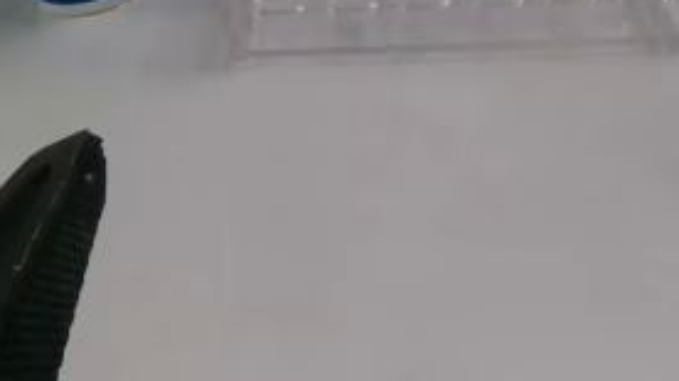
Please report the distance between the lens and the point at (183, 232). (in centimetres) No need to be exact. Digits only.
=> 32
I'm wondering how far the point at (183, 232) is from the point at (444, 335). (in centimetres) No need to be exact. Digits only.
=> 11
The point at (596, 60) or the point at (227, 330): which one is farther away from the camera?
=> point at (596, 60)
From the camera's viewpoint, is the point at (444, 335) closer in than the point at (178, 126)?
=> Yep
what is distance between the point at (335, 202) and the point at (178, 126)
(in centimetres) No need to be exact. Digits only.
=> 9
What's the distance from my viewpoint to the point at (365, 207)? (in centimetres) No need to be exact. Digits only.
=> 33
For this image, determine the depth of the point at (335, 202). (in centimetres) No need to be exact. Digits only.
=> 33
